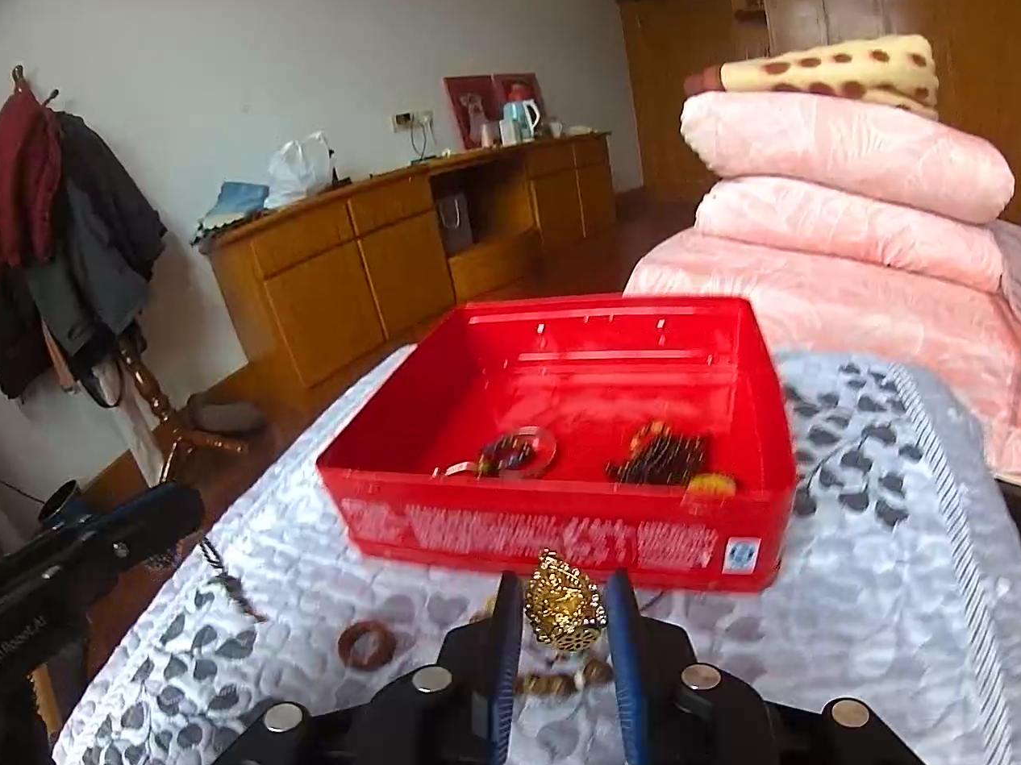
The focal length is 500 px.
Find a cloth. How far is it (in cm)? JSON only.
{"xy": [852, 146], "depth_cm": 61.6}
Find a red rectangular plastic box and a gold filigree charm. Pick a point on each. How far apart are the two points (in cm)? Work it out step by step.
Red rectangular plastic box: pixel (584, 368), depth ≈ 42.0 cm
Gold filigree charm: pixel (565, 612), depth ≈ 12.1 cm
Gap across the image ≈ 11.6 cm
Depth gap = 42.0 - 12.1 = 29.9 cm
Total distance = √(gap across the image² + depth gap²) = √(11.6² + 29.9²) = 32.1 cm
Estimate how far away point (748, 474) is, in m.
0.292
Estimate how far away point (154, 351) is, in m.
1.316
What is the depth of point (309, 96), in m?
1.461
